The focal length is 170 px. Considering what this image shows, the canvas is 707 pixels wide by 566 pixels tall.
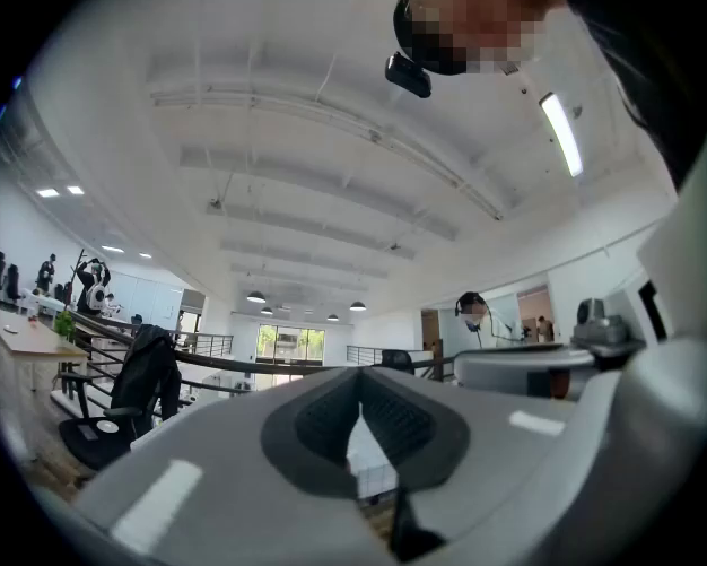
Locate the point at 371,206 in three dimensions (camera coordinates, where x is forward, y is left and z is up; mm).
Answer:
(2783, -300, 1330)

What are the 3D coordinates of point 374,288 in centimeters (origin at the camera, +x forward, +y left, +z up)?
(608.6, -75.4, -20.4)

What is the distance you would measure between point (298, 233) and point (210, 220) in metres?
2.095

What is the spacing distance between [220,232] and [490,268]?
19.621 ft

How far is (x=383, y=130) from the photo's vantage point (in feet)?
4.936

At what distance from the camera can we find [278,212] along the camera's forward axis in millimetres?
3220

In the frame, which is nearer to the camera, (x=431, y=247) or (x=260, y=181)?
(x=260, y=181)

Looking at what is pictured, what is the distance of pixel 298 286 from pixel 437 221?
190.23 inches

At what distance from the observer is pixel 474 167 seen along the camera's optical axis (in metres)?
1.814

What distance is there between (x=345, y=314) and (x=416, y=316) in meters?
3.212

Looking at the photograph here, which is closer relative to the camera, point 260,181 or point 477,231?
point 260,181

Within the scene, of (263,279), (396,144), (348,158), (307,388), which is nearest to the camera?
(307,388)

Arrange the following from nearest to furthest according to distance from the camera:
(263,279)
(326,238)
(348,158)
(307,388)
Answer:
(307,388) → (348,158) → (326,238) → (263,279)

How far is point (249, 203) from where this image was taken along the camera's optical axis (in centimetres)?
286.3

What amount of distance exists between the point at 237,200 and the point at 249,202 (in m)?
0.226

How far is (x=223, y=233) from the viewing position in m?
3.542

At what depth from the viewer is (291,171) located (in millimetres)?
2319

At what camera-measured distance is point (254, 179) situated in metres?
2.340

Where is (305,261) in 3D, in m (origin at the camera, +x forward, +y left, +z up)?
(4.699, 1.357, 0.608)

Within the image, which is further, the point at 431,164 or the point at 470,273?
the point at 470,273

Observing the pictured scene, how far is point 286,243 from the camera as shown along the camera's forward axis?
13.593ft

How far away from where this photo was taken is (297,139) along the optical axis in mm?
1779

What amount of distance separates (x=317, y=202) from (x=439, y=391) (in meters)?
3.394
